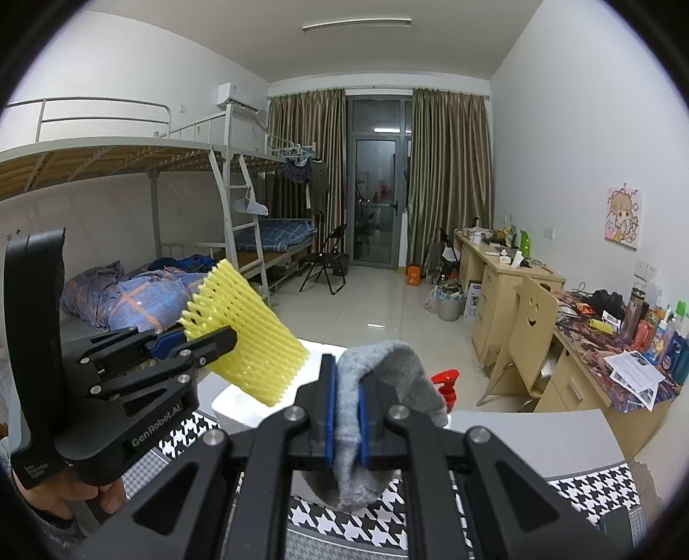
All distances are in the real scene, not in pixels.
How far from the spot at 203,217 is the spot at 285,236? A rough figure will do.
Answer:
Somewhere around 1.1 m.
How far from the spot at 419,393 is the spot at 486,299? A rough figure will do.
Answer:
Somewhere around 1.9 m.
How far from the spot at 395,279 is the spot at 306,151? A rough figure will do.
Answer:
Somewhere around 2.0 m.
Check whether the distance from the camera to the spot at 285,236 exceeds 2 m. Answer yes or no.
Answer:
yes
distance camera the spot at 395,279
A rough figure will do.
Answer:
3.5 m.
Does the spot at 203,217 lie farther from the camera than the spot at 419,393? Answer yes or no.
Answer:
yes
Relative to the camera, is the spot at 306,151 nearer than the spot at 138,345? Answer yes or no.
Answer:
no
